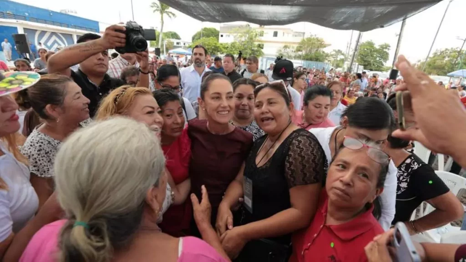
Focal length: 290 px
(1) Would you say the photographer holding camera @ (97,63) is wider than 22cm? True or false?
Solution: true
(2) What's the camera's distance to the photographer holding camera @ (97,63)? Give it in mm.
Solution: Roughly 1770mm.
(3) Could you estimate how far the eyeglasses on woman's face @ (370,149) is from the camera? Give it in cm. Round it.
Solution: I'd estimate 95cm.
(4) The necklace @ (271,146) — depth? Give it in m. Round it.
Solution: Its depth is about 1.19m.
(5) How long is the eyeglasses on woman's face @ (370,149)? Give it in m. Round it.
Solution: Roughly 0.16m.
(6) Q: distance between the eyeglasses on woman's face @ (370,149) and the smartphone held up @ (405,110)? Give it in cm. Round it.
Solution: ~24cm
